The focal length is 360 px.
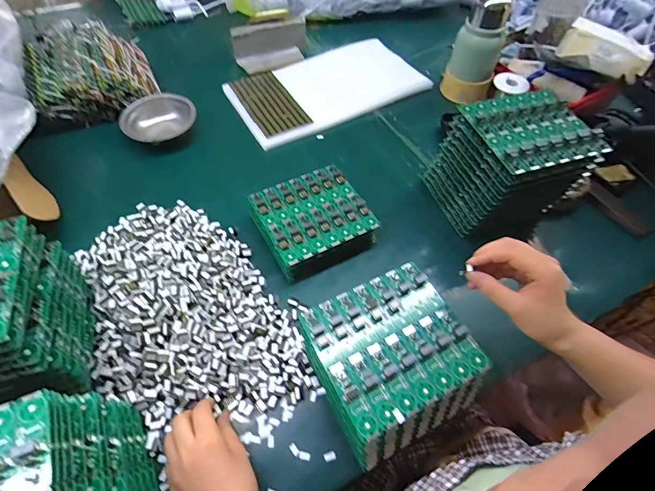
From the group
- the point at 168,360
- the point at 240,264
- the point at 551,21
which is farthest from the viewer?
the point at 551,21

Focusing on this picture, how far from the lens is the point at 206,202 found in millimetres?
648

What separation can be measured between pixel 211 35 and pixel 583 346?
98.1 cm

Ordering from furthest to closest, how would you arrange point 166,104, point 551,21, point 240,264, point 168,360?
point 551,21 > point 166,104 > point 240,264 > point 168,360

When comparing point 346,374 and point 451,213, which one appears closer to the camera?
point 346,374

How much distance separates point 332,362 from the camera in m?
0.362

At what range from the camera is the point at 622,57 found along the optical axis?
658 mm

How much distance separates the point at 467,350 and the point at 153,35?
970 mm

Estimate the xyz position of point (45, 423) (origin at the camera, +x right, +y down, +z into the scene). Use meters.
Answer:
(-0.208, 0.131, 0.268)

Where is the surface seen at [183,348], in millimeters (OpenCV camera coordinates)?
(-164, 117, 413)

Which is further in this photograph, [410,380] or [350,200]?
[350,200]

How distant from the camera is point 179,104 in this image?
25.89 inches

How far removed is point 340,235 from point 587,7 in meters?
0.711

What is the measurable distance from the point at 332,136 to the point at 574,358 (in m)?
0.502

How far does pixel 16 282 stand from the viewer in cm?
33.0

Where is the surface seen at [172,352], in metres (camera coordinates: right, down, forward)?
(-0.174, 0.120, 0.409)

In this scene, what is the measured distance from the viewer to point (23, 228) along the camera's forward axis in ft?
1.193

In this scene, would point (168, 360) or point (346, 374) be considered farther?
point (168, 360)

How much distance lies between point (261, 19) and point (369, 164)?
1.249 feet

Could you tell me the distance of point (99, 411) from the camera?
339 millimetres

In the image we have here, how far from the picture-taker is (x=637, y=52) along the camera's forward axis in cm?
66.0

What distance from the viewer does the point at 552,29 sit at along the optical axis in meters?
0.717

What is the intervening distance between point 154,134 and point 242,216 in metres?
0.243
